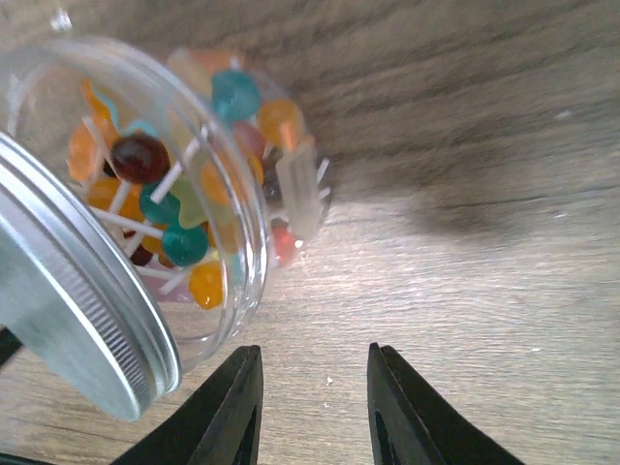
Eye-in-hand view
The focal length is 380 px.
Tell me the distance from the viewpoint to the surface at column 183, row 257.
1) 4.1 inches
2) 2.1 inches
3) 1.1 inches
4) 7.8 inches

1

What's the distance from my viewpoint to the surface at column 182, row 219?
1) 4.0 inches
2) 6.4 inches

1

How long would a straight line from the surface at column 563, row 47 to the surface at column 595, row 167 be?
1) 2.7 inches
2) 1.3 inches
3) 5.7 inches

2

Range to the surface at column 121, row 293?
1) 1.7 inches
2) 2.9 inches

2

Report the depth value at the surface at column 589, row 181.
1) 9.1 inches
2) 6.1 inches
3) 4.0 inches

3

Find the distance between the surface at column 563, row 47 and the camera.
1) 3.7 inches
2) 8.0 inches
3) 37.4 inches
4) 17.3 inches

1

